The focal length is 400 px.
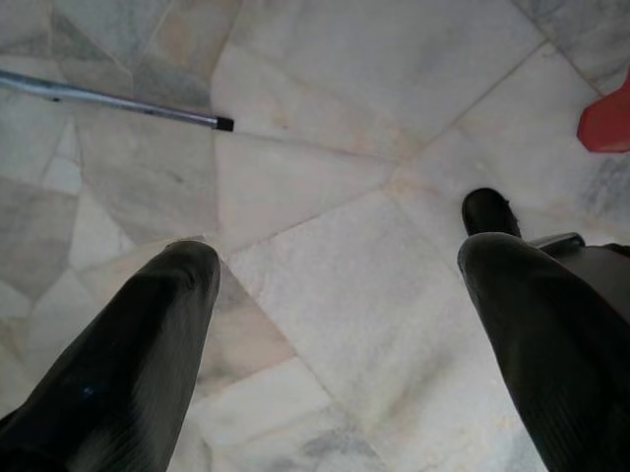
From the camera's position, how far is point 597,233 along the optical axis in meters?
0.587

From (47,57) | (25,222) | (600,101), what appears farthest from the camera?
(25,222)

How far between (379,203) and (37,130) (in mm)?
747

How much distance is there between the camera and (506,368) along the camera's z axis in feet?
0.288

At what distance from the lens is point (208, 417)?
0.822 metres

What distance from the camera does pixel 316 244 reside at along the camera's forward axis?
0.694 meters

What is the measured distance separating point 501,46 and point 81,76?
76.8 cm

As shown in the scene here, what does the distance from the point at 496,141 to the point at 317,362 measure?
0.481m

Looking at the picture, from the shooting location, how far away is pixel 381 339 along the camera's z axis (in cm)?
68.9

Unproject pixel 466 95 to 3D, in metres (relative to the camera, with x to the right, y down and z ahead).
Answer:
(0.224, -0.216, 0.600)

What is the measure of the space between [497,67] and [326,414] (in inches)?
25.78

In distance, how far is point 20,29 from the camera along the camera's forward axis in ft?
2.662

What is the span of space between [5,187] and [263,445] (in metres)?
0.810

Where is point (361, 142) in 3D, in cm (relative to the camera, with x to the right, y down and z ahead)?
(7.1, -15.6, 64.7)

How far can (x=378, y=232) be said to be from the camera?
0.664m

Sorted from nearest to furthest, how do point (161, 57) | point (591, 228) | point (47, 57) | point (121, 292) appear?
1. point (121, 292)
2. point (591, 228)
3. point (161, 57)
4. point (47, 57)

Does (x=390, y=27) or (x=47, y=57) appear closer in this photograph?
(x=390, y=27)

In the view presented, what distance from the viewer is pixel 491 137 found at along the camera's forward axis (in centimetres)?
60.1

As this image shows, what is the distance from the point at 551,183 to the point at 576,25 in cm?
22.2

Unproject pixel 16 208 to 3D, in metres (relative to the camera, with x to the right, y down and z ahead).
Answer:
(-0.688, -0.067, 0.899)

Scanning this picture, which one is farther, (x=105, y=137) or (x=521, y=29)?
(x=105, y=137)

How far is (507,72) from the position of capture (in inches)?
22.94

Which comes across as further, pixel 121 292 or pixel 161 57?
pixel 161 57
